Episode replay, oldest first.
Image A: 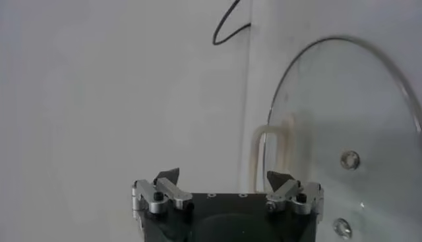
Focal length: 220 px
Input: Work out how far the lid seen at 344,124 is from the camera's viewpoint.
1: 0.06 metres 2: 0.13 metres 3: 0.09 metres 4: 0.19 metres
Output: 4
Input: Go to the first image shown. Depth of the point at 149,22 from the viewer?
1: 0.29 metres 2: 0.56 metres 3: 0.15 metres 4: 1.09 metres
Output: 2
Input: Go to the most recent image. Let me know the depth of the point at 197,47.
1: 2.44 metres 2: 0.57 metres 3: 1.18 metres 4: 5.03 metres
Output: 2
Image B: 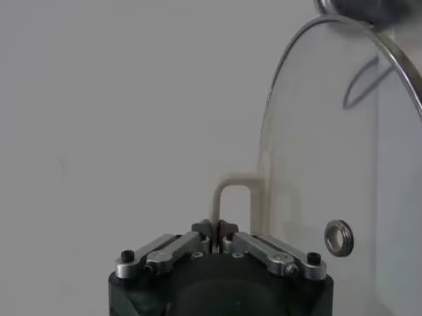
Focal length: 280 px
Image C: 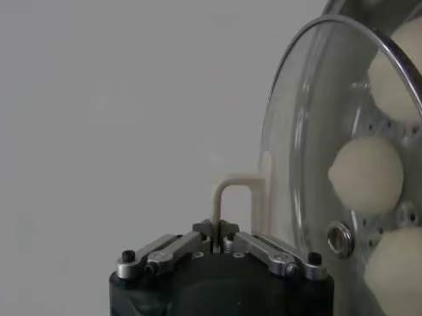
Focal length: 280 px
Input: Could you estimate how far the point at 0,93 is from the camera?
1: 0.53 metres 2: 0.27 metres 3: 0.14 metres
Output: 1
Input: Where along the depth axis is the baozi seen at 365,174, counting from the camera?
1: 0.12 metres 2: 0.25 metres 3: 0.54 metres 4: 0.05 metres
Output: 2
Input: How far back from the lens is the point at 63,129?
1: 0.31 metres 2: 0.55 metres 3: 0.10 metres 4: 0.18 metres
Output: 2
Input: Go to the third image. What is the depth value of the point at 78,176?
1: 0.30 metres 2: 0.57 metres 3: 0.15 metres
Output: 2
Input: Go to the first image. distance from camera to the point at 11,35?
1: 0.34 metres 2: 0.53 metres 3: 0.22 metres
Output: 2
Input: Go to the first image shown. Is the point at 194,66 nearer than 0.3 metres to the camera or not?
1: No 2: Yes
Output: 1
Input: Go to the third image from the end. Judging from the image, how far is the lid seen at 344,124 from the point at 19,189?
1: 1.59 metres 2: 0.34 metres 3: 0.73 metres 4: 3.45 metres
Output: 3
